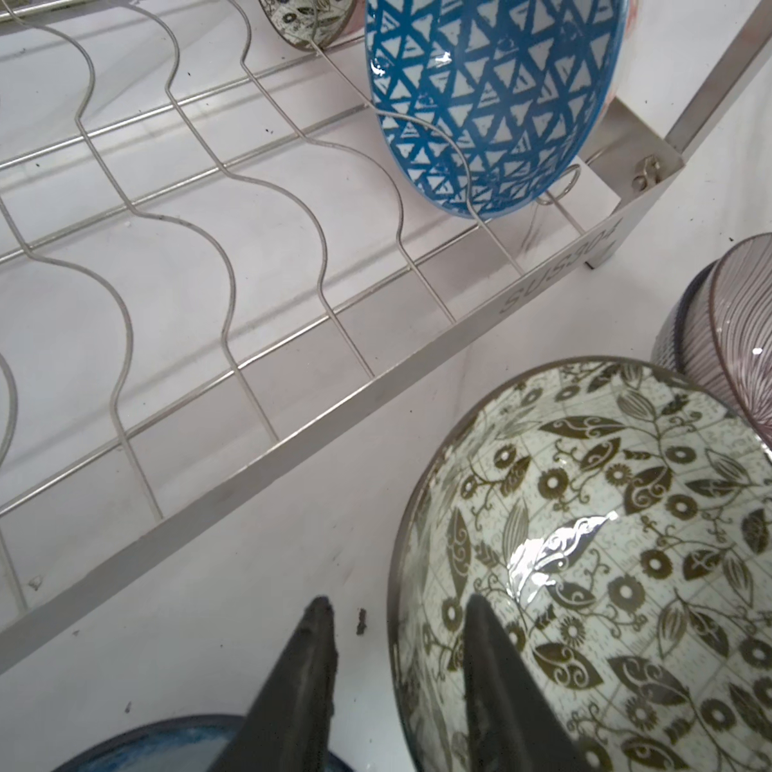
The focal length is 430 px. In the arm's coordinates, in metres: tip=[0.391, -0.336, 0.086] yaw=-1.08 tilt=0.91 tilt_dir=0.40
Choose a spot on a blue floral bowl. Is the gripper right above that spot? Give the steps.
Blue floral bowl: pixel (498, 71)
Going straight down, the gripper lands at: (396, 625)
Gap right in the picture ≈ 0.040 m
Gap up in the picture ≈ 0.179 m
Picture right, in the arm's axes = (cos(yaw), sin(yaw)) = (cos(-1.08), sin(-1.08)) = (0.471, -0.882)
Picture up, in the arm's axes = (-sin(yaw), cos(yaw)) = (0.882, 0.471)
Move = gap right × picture right + gap up × picture up = 0.040 × (0.471, -0.882) + 0.179 × (0.882, 0.471) = (0.177, 0.049) m
Goal = tip + move = (0.391, -0.336) + (0.177, 0.049) = (0.568, -0.287) m
Distance to move = √(0.177² + 0.049²) = 0.184 m
Lined up (within 0.02 m)? 0.184 ≥ 0.02, so no
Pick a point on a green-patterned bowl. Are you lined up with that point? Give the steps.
Green-patterned bowl: pixel (605, 505)
Going straight down, the gripper lands at: (396, 625)
Gap right in the picture ≈ 0.078 m
Gap up in the picture ≈ 0.031 m
Picture right, in the arm's axes = (cos(yaw), sin(yaw)) = (cos(-1.08), sin(-1.08)) = (0.471, -0.882)
Picture up, in the arm's axes = (-sin(yaw), cos(yaw)) = (0.882, 0.471)
Move = gap right × picture right + gap up × picture up = 0.078 × (0.471, -0.882) + 0.031 × (0.882, 0.471) = (0.064, -0.054) m
Goal = tip + move = (0.391, -0.336) + (0.064, -0.054) = (0.455, -0.390) m
Distance to move = √(0.064² + (-0.054)²) = 0.084 m
Lined up (within 0.02 m)? 0.084 ≥ 0.02, so no
